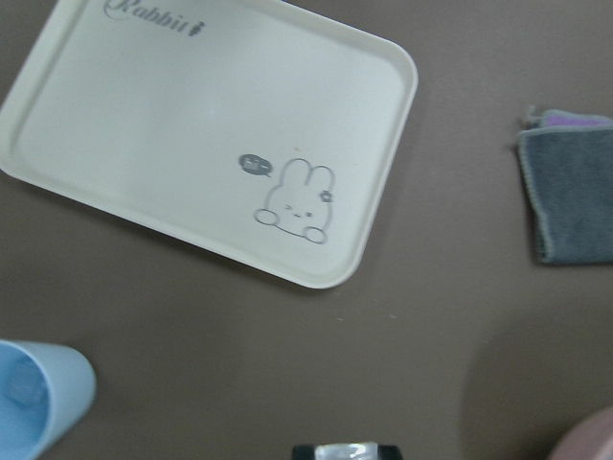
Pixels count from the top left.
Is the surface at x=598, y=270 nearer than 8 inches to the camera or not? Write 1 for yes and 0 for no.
0

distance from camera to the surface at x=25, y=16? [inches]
15.0 inches.

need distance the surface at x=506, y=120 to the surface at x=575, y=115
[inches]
2.3 inches.

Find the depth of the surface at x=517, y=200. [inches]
14.7 inches.

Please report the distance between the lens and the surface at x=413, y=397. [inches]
13.4 inches.

